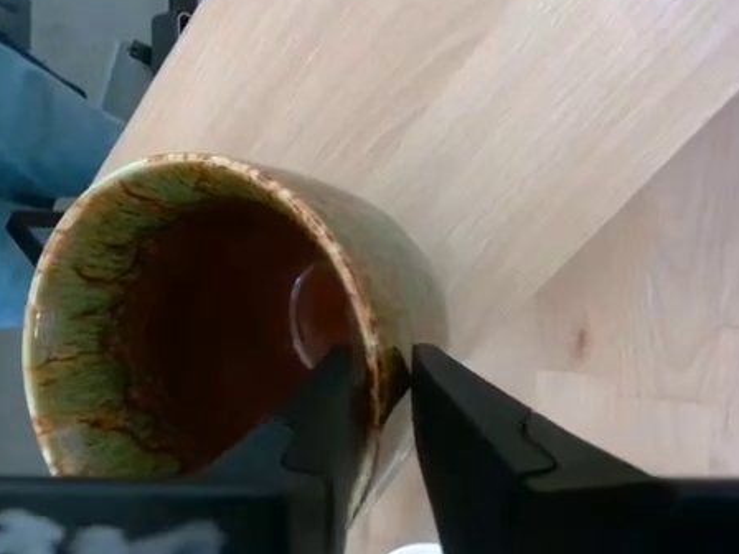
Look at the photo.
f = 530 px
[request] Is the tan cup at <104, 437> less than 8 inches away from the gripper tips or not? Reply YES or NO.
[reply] YES
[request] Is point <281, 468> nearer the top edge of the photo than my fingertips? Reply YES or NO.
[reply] NO
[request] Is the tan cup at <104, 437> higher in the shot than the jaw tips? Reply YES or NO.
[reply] NO
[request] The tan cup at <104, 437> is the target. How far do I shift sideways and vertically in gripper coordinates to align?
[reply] left by 2.9 inches, down by 1.5 inches
